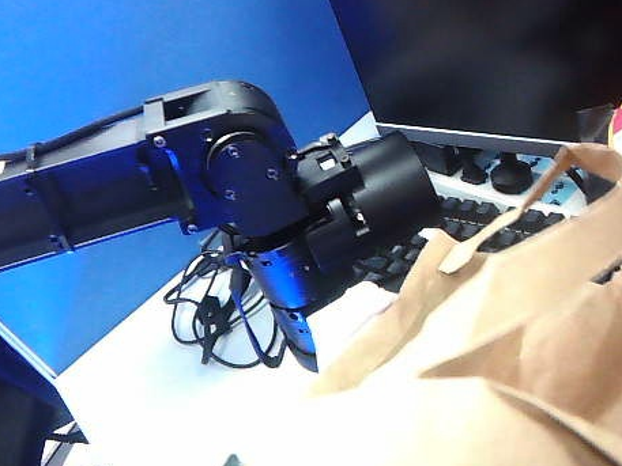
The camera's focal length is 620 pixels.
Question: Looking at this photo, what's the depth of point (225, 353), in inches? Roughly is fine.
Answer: ~26 in.

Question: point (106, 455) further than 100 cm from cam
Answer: No.

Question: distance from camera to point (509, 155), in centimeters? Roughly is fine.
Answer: ~61 cm.

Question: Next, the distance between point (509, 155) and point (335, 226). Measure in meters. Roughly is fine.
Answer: ~0.34 m.

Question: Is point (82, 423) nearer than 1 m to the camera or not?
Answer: Yes.

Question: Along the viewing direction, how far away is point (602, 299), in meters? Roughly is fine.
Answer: ~0.32 m.

